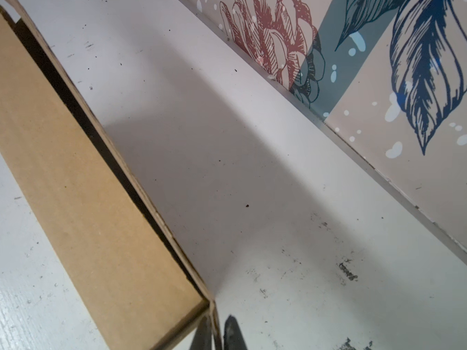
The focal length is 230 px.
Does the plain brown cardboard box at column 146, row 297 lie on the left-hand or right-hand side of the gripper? left
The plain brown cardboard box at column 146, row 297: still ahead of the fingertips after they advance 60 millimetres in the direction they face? no
